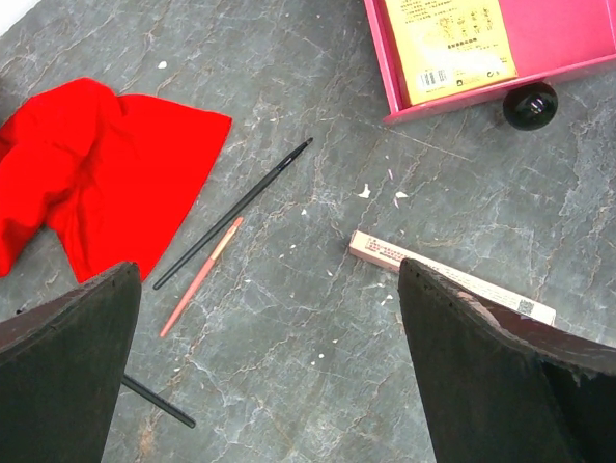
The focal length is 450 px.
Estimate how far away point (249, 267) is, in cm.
32.5
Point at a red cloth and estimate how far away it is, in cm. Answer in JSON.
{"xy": [93, 166], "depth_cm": 36.2}
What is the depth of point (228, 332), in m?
0.317
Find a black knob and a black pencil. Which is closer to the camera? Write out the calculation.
Black knob: pixel (530, 105), depth ≈ 27.2 cm
Black pencil: pixel (271, 176), depth ≈ 33.7 cm
Comparison: 27.2 < 33.7
Closer: black knob
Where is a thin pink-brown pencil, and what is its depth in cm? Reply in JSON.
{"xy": [231, 232], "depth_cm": 33.3}
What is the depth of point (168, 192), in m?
0.346
